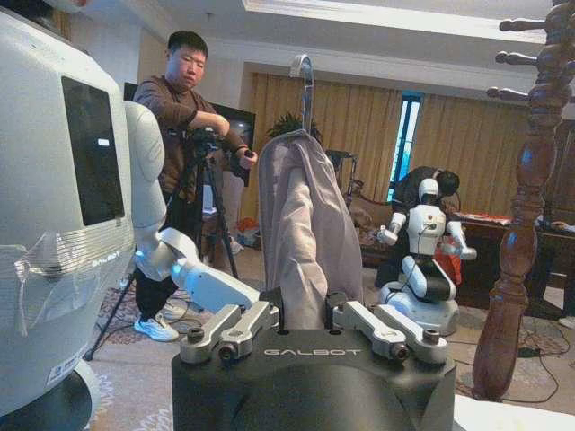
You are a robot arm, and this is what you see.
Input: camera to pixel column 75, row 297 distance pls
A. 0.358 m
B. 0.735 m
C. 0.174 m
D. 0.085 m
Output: A
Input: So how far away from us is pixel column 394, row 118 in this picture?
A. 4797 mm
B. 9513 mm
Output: A
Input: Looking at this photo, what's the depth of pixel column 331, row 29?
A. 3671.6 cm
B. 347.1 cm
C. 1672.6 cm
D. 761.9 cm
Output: B
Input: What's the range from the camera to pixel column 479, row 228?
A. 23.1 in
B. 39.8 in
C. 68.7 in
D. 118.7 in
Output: D
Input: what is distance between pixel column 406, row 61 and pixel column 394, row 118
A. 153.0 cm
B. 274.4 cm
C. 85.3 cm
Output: C
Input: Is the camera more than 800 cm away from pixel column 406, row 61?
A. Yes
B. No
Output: B
